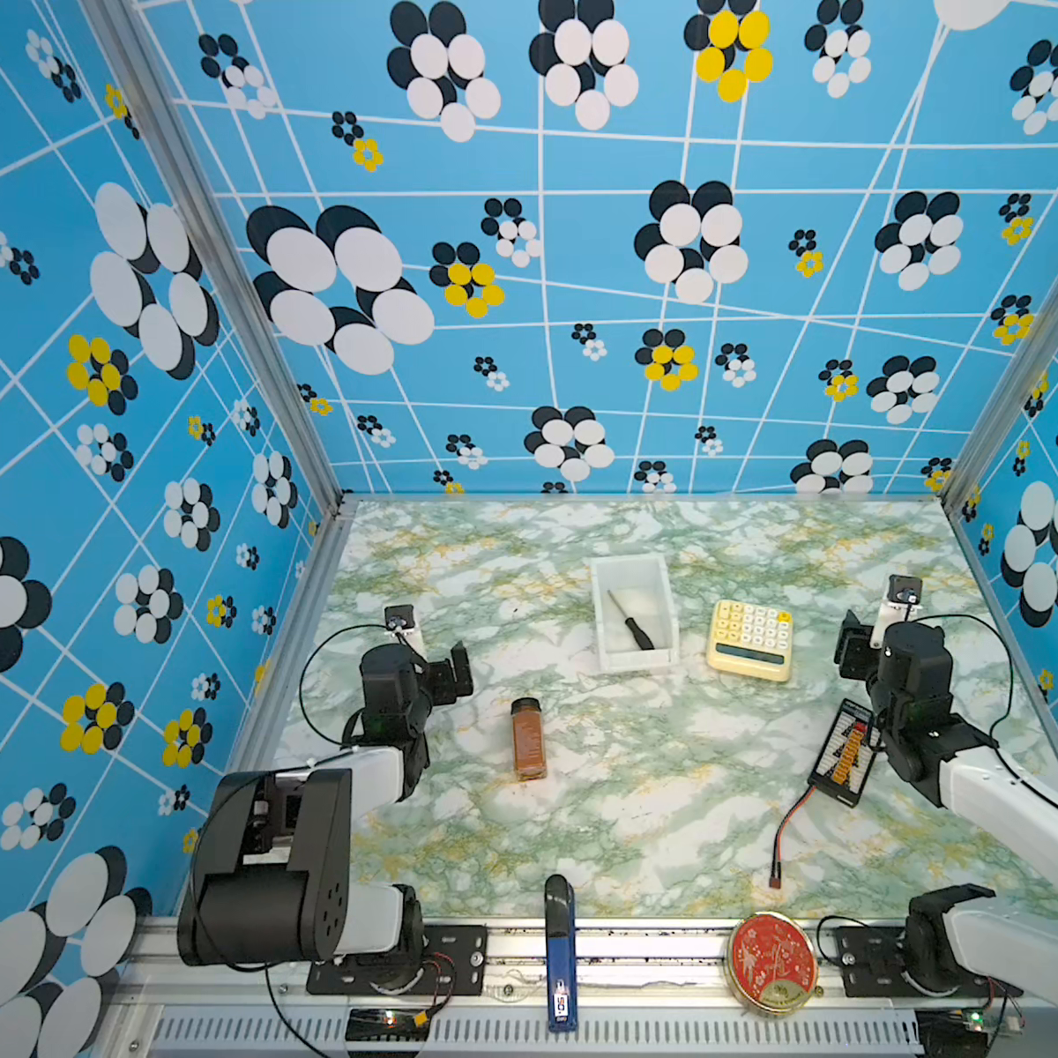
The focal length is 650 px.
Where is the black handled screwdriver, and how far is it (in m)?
(641, 638), 1.016 m
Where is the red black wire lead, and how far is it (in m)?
(777, 877), 0.808 m
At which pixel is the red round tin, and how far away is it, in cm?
(773, 959), 71.8 cm
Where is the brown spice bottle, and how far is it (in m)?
(528, 720), 0.906 m
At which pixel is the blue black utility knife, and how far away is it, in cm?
(559, 897), 75.9 cm
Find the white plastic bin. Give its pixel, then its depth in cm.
(636, 629), 103.3 cm
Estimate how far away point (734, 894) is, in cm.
80.0
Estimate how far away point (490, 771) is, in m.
0.900
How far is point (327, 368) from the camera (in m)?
1.057
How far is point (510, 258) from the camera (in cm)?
92.2
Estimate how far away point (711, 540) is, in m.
1.163
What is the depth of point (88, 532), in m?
0.699
